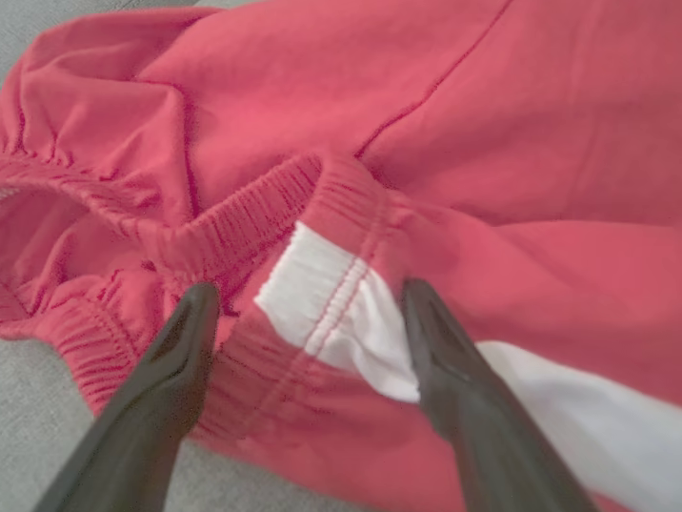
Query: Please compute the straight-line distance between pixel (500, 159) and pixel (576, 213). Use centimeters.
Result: 2 cm.
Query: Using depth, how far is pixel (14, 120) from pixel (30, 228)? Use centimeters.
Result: 4 cm.
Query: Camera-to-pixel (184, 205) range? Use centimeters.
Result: 14 cm.
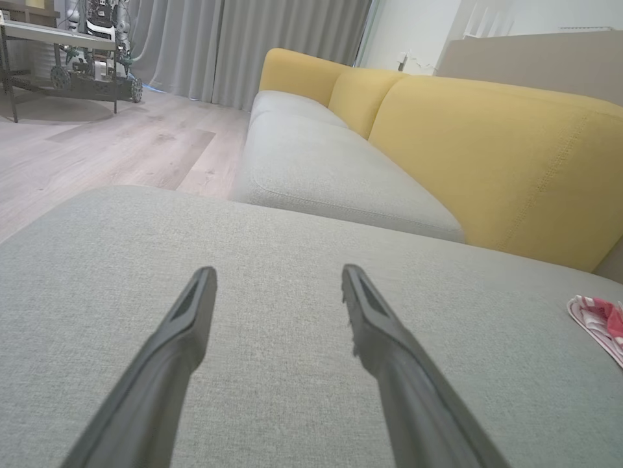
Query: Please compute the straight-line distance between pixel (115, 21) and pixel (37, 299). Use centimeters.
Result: 292 cm.
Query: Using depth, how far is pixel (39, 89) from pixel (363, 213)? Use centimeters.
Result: 241 cm.
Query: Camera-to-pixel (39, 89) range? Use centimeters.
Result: 190 cm.
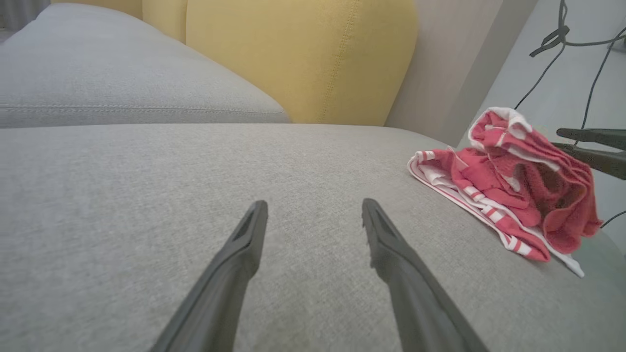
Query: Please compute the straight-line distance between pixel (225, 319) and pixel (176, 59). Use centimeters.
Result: 70 cm.
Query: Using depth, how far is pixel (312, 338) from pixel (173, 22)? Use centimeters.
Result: 183 cm.
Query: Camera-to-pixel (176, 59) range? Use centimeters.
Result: 58 cm.
